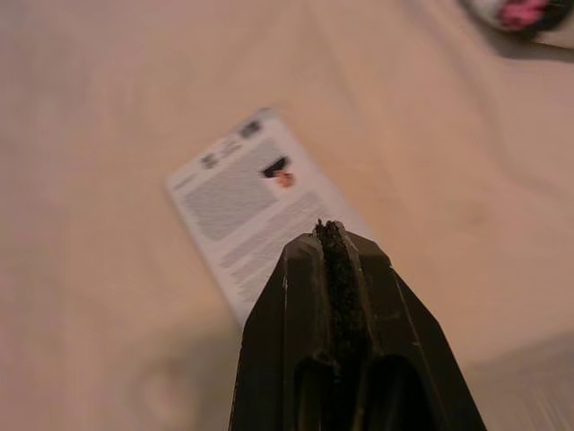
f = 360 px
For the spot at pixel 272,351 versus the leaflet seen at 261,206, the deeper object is the leaflet seen at 261,206.
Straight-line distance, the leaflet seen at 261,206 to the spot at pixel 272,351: 256 mm.
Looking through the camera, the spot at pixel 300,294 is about 69 mm away.
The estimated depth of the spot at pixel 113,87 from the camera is 400 mm.
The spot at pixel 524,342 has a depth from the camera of 257 mm.
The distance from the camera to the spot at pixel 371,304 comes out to 66 mm.
